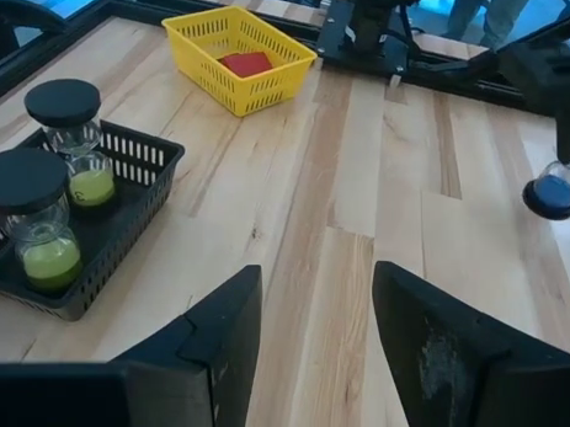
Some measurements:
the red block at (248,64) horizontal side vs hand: Left
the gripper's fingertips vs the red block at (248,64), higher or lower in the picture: Lower
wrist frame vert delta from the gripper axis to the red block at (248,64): Up by 56 mm
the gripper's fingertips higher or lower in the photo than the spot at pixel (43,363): Higher
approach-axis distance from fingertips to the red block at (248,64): 409 mm
